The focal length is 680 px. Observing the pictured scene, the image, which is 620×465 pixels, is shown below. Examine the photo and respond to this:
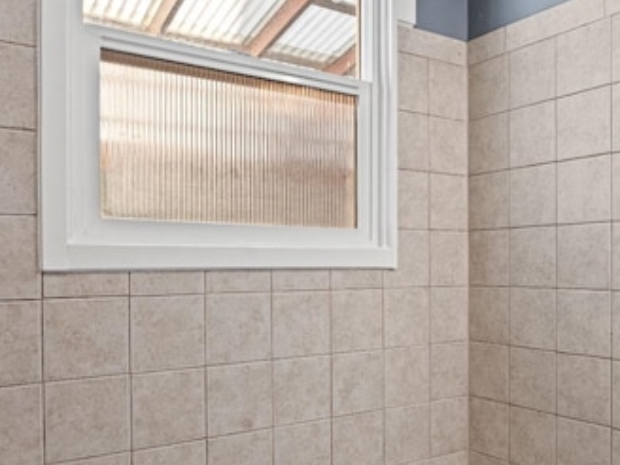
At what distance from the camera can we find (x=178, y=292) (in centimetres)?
179

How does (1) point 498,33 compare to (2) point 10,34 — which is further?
(1) point 498,33

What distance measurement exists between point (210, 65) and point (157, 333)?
74 cm

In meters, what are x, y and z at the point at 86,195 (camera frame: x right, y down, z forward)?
(-0.53, -0.08, 1.74)

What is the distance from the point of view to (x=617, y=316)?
1.76 metres

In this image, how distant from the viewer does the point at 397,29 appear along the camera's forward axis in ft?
7.20

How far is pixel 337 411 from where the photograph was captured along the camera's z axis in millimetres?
1992

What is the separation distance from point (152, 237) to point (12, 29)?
0.55m

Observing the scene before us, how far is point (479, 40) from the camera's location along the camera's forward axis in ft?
7.50

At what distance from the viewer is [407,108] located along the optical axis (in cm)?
219

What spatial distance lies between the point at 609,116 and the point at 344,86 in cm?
79

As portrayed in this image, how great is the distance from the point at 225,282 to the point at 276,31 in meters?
0.77

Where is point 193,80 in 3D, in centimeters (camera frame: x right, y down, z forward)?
(-30, -40, 193)

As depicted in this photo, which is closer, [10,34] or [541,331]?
[10,34]

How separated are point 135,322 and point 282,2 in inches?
40.8

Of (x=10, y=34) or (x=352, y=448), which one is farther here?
(x=352, y=448)

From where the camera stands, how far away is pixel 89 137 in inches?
69.2

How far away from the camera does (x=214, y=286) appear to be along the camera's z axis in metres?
1.83

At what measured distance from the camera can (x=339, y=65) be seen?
7.15ft

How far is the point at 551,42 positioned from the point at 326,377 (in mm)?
1196

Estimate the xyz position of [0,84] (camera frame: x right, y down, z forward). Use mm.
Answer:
(-671, -319, 1634)
